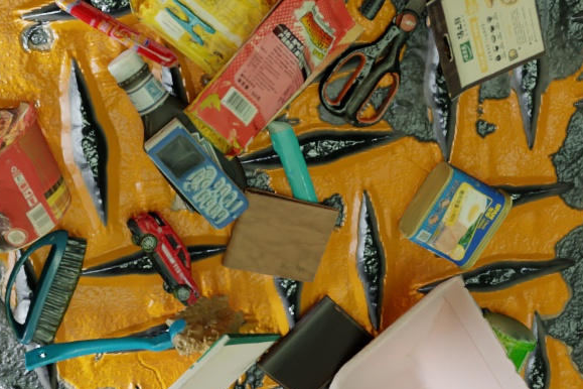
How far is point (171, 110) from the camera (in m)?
0.975
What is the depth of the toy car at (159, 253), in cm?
103.8
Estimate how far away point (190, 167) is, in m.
0.967
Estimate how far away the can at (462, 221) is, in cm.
105.7
